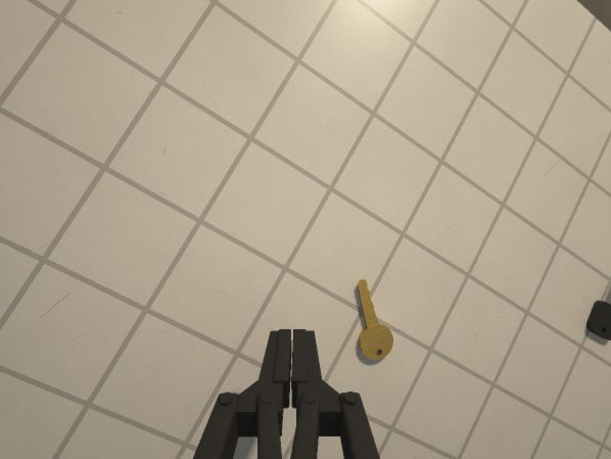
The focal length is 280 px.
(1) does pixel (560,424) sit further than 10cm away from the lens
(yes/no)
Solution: Yes
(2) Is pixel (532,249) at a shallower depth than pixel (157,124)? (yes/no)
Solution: No
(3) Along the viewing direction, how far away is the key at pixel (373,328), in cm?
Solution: Around 18.3cm
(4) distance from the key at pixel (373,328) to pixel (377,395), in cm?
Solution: Around 4.6cm
